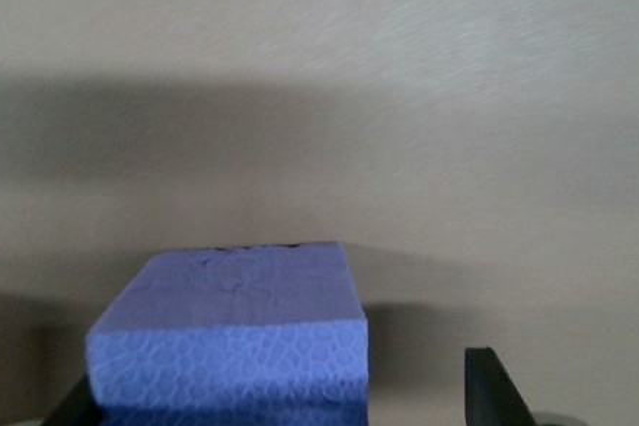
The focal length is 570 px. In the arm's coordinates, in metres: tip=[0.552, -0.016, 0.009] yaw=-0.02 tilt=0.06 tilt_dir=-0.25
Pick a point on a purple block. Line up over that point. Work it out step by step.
Purple block: at (230, 375)
Going straight down, the gripper lands at: (301, 356)
Error right in the image ≈ -0.014 m
Error up in the image ≈ 0.020 m (measured in the arm's xy plane; from this camera angle, the point appears below the landing spot)
Image right, in the arm's axes = (cos(yaw), sin(yaw)) = (cos(-0.02), sin(-0.02)) = (1.000, -0.020)
Image up, in the arm's axes = (-sin(yaw), cos(yaw)) = (0.020, 1.000)
Move = error right × image right + error up × image up = -0.014 × (1.000, -0.020) + 0.020 × (0.020, 1.000) = (-0.014, 0.020) m
New position = tip + move = (0.552, -0.016) + (-0.014, 0.020) = (0.538, 0.004) m
Length of the move = √((-0.014)² + 0.020²) = 0.024 m
Lined up before the move (within 0.02 m)? 0.024 ≥ 0.02, so no
